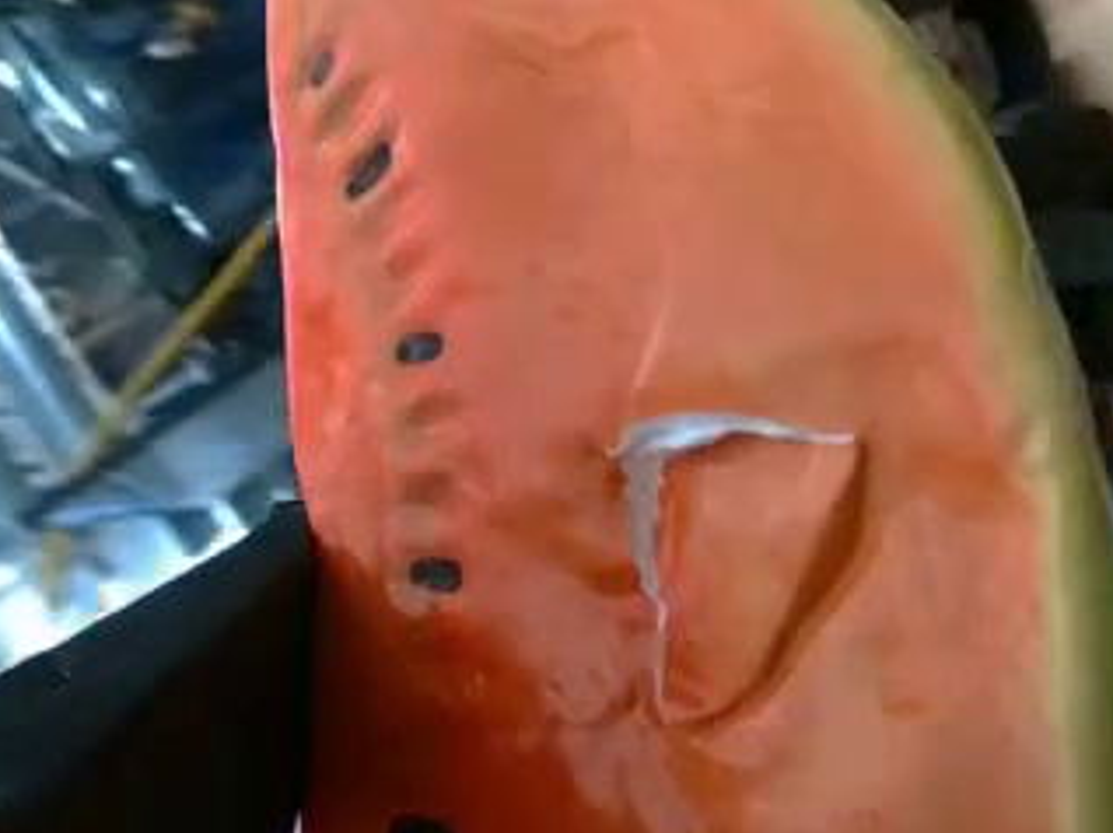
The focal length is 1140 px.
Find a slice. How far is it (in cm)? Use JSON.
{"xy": [673, 383], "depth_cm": 8.3}
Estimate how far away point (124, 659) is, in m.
0.072
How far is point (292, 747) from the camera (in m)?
0.090
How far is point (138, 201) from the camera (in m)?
4.844
